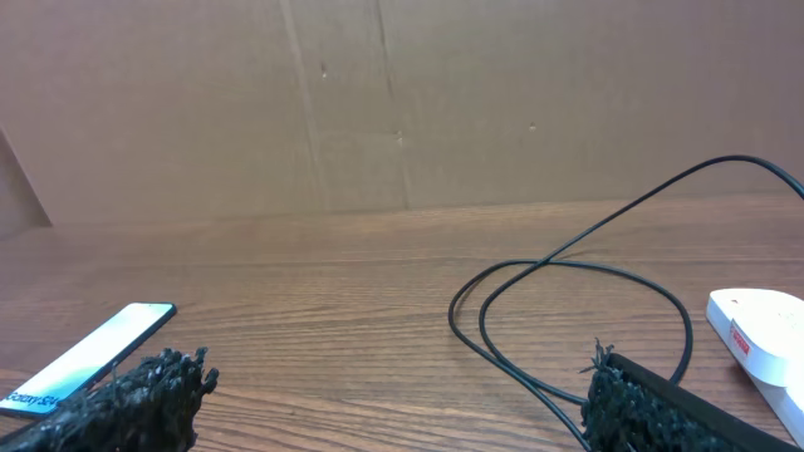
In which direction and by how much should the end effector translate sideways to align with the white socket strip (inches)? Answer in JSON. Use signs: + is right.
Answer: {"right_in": 10.4}
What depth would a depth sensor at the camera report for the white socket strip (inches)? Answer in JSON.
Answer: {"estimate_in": 11.8}
